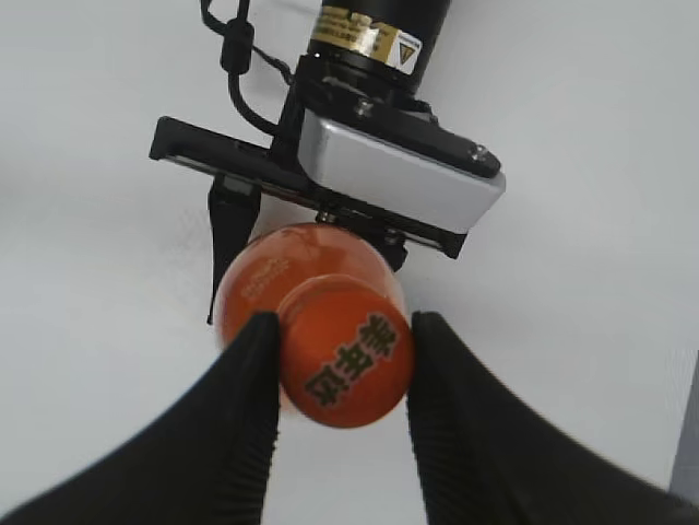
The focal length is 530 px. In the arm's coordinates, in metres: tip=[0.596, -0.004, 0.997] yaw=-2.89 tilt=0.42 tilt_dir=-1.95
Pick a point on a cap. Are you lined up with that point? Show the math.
Cap: at (346, 366)
Where the gripper would land: (346, 356)
Error right in the image ≈ -0.004 m
Error up in the image ≈ 0.002 m
Image right, in the arm's axes = (cos(yaw), sin(yaw)) = (cos(-2.89), sin(-2.89)) = (-0.969, -0.249)
Image up, in the arm's axes = (-sin(yaw), cos(yaw)) = (0.249, -0.969)
Move = error right × image right + error up × image up = -0.004 × (-0.969, -0.249) + 0.002 × (0.249, -0.969) = (0.004, -0.001) m
Goal = tip + move = (0.596, -0.004) + (0.004, -0.001) = (0.600, -0.005) m
Distance to move = √(0.004² + (-0.001)²) = 0.004 m
Lined up (within 0.02 m)? 0.004 < 0.02, so yes
